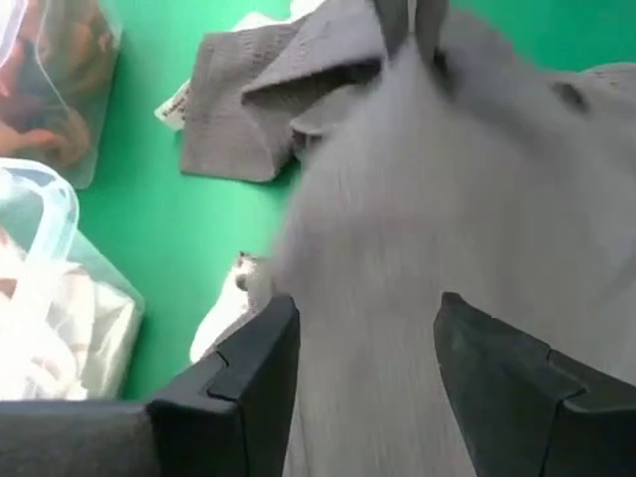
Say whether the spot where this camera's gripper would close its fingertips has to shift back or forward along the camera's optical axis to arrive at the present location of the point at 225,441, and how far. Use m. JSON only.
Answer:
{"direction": "back", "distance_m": 0.057}

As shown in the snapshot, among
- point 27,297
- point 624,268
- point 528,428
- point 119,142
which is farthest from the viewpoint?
point 119,142

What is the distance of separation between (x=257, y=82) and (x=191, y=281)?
0.172m

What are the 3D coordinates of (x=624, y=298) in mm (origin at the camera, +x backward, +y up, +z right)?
(-291, -42, 213)

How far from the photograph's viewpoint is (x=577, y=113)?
12.47 inches

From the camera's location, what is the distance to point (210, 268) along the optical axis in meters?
0.355

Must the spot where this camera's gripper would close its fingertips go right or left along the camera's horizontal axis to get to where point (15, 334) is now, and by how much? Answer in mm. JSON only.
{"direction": "left", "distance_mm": 140}

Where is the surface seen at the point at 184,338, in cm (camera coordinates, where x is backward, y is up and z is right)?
(-33.2, -7.7, -10.3)

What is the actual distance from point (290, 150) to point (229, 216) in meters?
0.077

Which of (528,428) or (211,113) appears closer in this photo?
(528,428)

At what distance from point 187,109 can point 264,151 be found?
79mm

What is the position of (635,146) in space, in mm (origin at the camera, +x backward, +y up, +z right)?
(-315, 69, 238)

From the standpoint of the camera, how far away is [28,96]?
0.965 feet

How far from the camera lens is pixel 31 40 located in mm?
294

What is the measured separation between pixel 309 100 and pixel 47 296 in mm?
239

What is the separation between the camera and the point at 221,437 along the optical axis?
5.1cm

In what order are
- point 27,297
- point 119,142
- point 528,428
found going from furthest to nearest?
point 119,142, point 27,297, point 528,428

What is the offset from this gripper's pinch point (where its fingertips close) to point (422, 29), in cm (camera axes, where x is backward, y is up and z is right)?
(-8.5, 11.5, 3.5)

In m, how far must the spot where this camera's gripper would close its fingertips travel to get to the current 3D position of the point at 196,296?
0.262

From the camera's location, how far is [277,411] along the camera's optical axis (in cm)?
7.9

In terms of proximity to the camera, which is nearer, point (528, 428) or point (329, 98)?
point (528, 428)

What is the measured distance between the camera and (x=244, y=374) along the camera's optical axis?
66mm

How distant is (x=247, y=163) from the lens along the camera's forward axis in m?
0.377

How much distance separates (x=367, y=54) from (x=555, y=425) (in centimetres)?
30.7

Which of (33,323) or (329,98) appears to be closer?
(33,323)

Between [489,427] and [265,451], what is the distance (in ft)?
0.132

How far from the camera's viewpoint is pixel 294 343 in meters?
0.092
